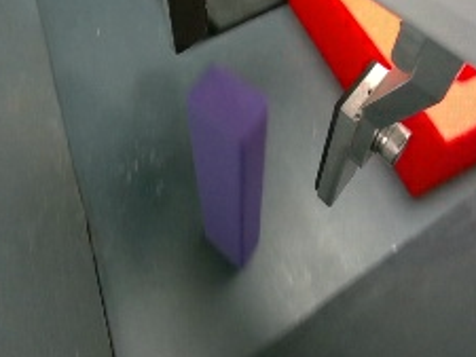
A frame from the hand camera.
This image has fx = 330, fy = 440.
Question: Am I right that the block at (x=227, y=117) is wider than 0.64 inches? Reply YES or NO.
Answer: YES

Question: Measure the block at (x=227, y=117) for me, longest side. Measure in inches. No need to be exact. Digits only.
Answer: 4

